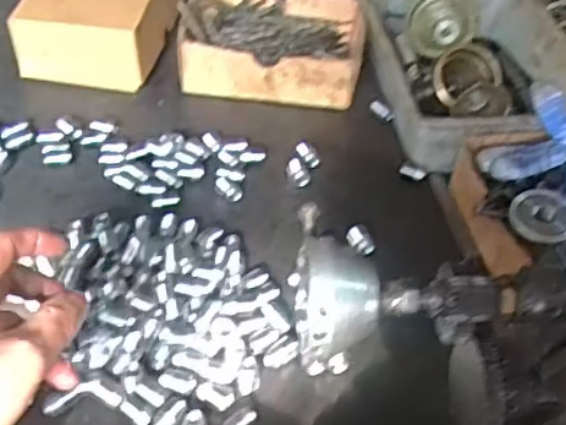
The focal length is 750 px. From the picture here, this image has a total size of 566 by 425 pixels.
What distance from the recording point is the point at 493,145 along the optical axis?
61.2 cm

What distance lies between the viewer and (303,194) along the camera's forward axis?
63.1cm

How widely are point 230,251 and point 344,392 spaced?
5.27 inches

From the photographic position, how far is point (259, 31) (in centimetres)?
73.8

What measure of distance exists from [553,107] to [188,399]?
0.370 m

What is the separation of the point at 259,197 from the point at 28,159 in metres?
0.197

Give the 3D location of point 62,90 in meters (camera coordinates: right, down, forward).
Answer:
(-0.210, -0.116, 0.713)

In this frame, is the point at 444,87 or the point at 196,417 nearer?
the point at 196,417

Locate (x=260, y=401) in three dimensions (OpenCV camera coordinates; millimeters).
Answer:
(-14, 121, 475)

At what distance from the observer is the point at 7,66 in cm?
72.4

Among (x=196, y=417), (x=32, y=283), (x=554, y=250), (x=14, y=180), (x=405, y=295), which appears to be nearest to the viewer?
(x=405, y=295)

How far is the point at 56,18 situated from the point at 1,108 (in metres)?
0.096

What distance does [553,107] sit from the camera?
60.8cm

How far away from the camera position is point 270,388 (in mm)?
483

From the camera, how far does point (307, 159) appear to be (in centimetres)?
65.1

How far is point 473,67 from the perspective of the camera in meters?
0.679

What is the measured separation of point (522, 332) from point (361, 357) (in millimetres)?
164

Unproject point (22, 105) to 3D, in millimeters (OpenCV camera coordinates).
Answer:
(-242, -99, 693)

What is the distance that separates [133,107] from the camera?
27.64 inches

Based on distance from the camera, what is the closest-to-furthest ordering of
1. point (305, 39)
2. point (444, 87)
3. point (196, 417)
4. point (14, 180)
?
1. point (196, 417)
2. point (14, 180)
3. point (444, 87)
4. point (305, 39)

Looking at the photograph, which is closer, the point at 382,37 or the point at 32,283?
the point at 32,283

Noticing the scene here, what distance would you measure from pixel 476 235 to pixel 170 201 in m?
0.243

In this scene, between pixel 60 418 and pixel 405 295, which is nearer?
pixel 405 295
